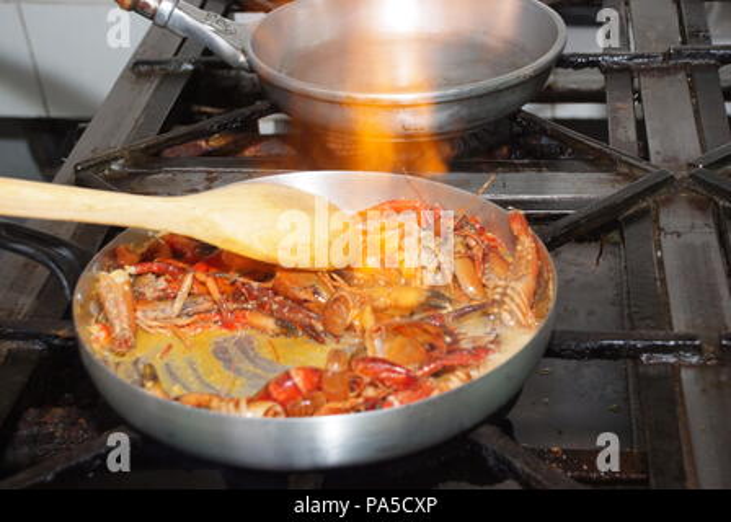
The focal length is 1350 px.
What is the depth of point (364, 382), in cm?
71.7
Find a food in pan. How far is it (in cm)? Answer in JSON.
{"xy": [325, 318], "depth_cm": 77.7}
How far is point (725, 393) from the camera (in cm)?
72.3
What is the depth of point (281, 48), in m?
1.002
